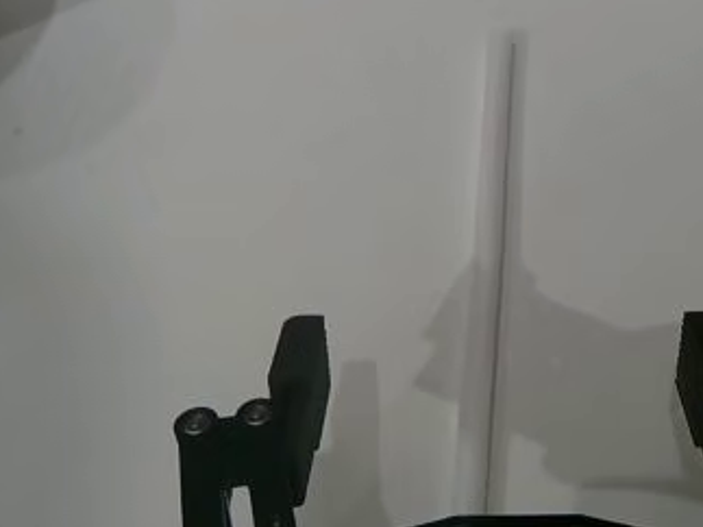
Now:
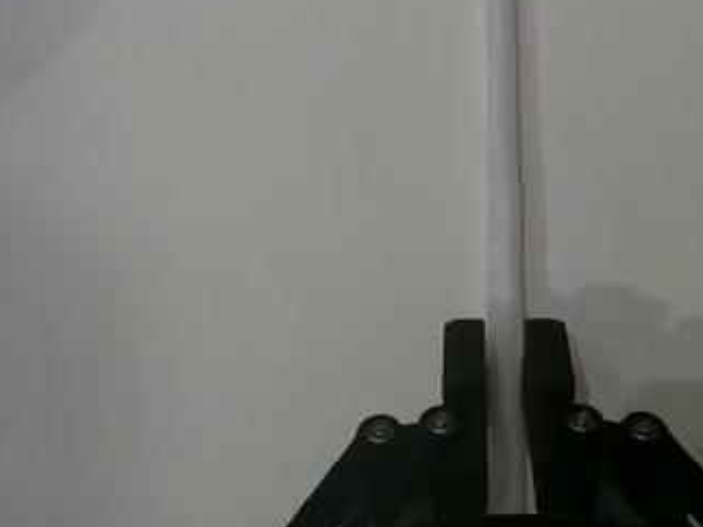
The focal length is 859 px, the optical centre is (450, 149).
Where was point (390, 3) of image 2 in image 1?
[413, 97]
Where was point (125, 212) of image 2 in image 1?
[172, 269]
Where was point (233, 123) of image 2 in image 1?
[272, 195]
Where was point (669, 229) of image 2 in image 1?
[648, 311]
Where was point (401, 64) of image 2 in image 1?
[421, 152]
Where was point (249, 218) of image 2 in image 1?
[282, 281]
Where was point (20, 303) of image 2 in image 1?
[76, 346]
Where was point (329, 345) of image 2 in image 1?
[349, 398]
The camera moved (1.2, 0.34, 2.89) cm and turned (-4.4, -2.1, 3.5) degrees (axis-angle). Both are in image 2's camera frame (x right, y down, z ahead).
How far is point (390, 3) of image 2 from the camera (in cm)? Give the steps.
In image 1: (413, 97)
Lens distortion: small
Corrected for the turn = (413, 97) rotated by (4.4, 2.1, -3.5) degrees = (439, 32)
Parallax in x = 439 - 390 = 49 px
Pixels from centre = 439 - 450 = -11 px
Depth = (focal length * move right - pixels from centre * move ahead) / parallax = (859 * 1.2 - (-11) * 2.89) / 49 = (1030.8 - (-31.79)) / 49 = 1062.59 / 49 = 21.7 cm
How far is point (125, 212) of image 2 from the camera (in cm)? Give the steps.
In image 1: (172, 269)
Lens distortion: small
Corrected for the turn = (172, 269) rotated by (4.4, 2.1, -3.5) degrees = (214, 217)
Parallax in x = 214 - 125 = 89 px
Pixels from centre = 214 - 450 = -236 px
Depth = (focal length * move right - pixels from centre * move ahead) / parallax = (859 * 1.2 - (-236) * 2.89) / 89 = (1030.8 - (-682.04)) / 89 = 1712.84 / 89 = 19.2 cm
